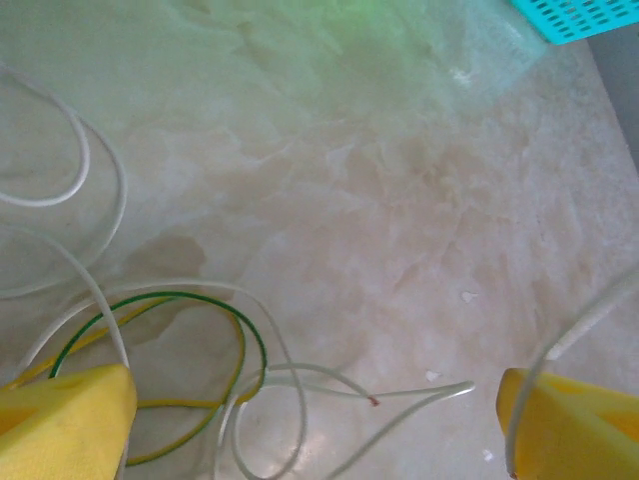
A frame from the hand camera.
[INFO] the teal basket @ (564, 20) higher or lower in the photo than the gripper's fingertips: higher
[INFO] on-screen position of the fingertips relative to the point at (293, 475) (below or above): above
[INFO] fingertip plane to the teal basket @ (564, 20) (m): 0.334
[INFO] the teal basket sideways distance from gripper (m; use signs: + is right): 0.223
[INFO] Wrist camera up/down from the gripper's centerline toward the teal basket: up
